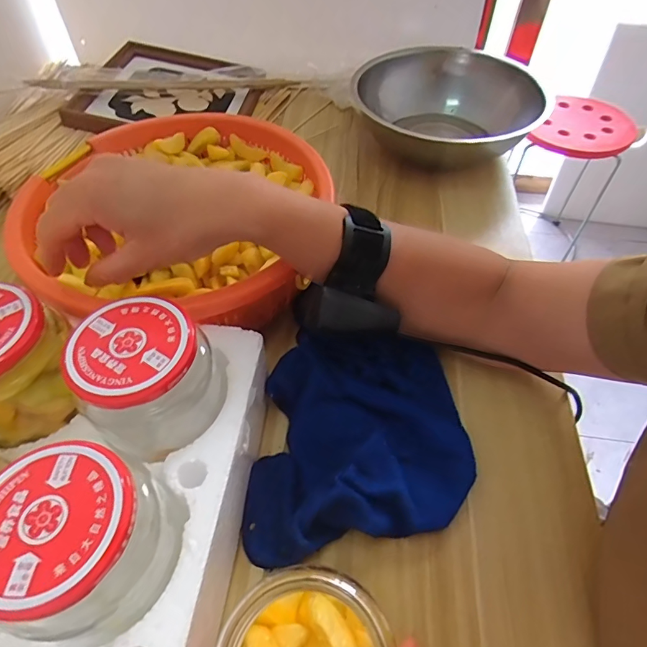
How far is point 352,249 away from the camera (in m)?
0.302

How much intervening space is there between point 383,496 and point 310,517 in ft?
0.170

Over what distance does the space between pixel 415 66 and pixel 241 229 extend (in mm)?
499

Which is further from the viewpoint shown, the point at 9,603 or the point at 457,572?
the point at 457,572

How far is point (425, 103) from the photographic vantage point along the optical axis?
660mm

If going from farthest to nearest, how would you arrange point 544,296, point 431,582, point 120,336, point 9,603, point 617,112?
point 617,112
point 544,296
point 431,582
point 120,336
point 9,603

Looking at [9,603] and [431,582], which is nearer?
[9,603]

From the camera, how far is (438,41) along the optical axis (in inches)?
29.73

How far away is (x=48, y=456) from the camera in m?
0.204

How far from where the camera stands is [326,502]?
286mm

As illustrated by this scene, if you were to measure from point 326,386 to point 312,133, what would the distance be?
0.412 metres

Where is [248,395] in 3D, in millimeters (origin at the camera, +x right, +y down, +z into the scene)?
(-49, 47, 286)

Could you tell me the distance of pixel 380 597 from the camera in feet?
0.917

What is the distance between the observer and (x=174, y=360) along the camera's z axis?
9.32 inches

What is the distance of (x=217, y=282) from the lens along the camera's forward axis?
14.82 inches

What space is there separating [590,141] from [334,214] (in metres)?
1.311

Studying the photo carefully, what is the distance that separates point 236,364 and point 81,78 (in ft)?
1.770

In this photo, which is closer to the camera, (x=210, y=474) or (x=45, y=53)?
(x=210, y=474)

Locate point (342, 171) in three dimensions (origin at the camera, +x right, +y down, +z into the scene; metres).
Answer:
(0.025, -0.200, 0.573)

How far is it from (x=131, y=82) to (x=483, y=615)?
724 millimetres

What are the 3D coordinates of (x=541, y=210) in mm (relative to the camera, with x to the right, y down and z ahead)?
(974, -506, 1939)

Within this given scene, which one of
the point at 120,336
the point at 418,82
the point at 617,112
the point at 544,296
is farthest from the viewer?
the point at 617,112

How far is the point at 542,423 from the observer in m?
0.355
